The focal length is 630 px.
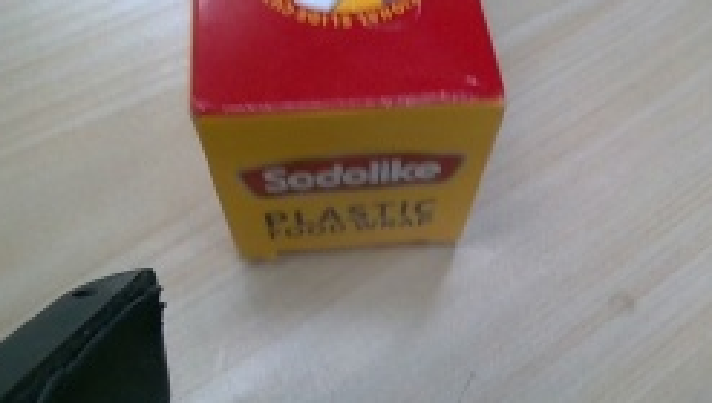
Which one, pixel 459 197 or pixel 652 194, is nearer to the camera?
pixel 459 197

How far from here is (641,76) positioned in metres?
0.18

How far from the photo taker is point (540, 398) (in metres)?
0.13

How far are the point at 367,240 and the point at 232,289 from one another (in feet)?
0.11

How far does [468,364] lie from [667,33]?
126 mm

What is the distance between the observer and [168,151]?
0.530 ft

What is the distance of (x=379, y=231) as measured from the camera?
14.2 cm

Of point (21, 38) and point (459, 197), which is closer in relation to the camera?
point (459, 197)

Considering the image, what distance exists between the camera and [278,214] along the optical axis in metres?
0.13

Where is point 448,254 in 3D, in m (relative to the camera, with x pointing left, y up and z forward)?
(-0.022, -0.013, 0.151)

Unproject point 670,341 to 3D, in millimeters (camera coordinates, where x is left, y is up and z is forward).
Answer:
(-75, -33, 143)

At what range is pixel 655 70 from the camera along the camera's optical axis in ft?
0.61

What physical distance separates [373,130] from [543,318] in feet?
0.22

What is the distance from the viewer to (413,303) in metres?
0.14

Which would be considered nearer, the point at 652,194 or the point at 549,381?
the point at 549,381

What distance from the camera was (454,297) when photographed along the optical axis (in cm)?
14.5

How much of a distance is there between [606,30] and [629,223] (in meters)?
0.07

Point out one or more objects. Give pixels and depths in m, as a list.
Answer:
- box [347, 82]: 0.108 m
